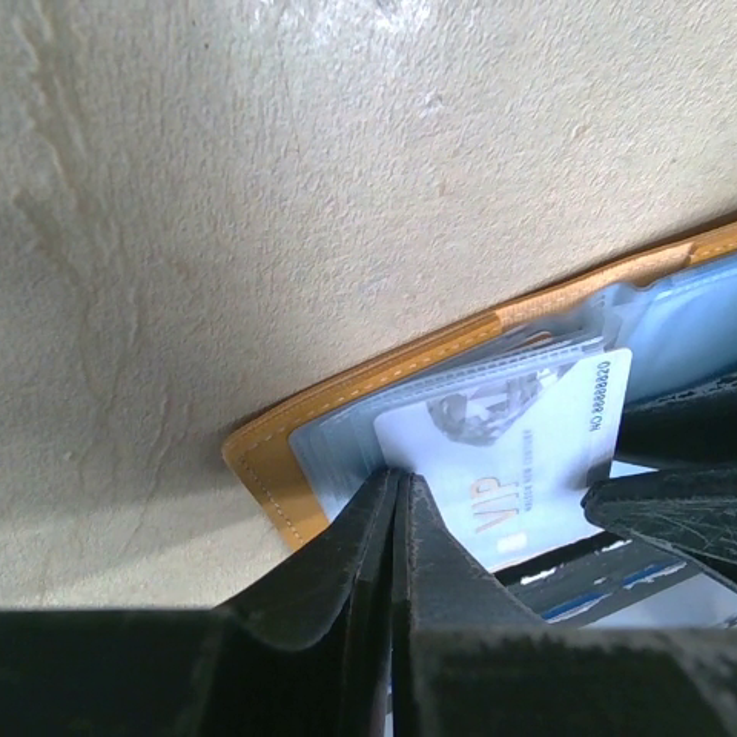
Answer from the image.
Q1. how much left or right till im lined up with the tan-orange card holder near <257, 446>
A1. Left 2.4 centimeters

